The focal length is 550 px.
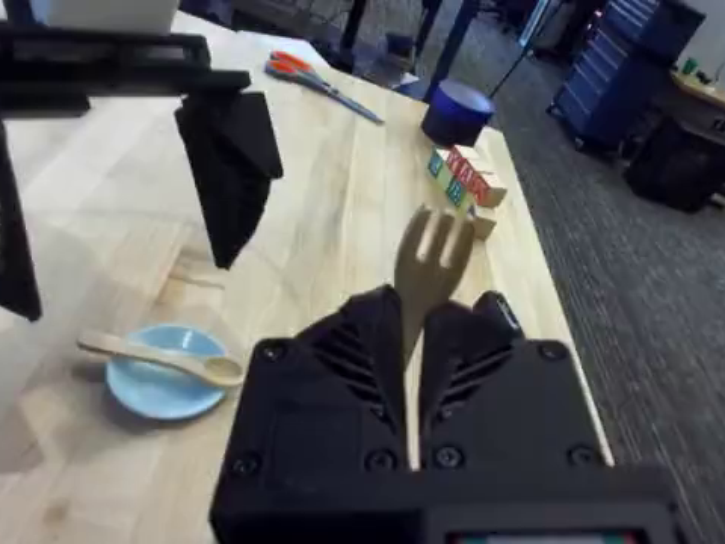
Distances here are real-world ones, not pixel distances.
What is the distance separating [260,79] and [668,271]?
2.64 metres

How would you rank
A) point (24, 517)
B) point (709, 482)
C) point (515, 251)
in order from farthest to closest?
point (709, 482), point (515, 251), point (24, 517)

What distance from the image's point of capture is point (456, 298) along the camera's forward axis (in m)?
0.57

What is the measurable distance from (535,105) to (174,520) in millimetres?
4286

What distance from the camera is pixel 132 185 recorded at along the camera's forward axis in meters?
0.54

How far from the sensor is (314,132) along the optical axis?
74.0 cm

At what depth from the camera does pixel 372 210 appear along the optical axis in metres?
0.64

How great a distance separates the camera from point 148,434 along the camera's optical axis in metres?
0.36

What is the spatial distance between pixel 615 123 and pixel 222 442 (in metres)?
3.81

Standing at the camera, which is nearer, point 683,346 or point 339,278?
point 339,278

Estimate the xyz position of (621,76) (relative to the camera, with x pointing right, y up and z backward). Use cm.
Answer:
(163.2, 123.6, -334.4)

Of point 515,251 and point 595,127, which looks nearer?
point 515,251

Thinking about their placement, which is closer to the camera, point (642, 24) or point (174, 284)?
point (174, 284)

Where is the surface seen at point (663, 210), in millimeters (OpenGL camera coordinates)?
(1936, 394, -3401)

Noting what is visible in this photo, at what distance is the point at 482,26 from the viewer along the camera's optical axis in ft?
17.74

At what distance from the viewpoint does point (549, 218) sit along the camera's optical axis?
275.7 centimetres

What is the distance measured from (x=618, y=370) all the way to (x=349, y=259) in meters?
1.79

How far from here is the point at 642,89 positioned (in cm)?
339.6

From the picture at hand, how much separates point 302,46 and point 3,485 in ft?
3.33

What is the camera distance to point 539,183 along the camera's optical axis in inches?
119.95

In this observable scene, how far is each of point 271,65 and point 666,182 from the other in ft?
10.74

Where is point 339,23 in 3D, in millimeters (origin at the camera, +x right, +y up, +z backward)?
(-150, 1632, -3620)

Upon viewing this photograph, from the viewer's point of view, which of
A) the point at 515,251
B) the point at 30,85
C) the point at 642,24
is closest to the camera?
the point at 30,85
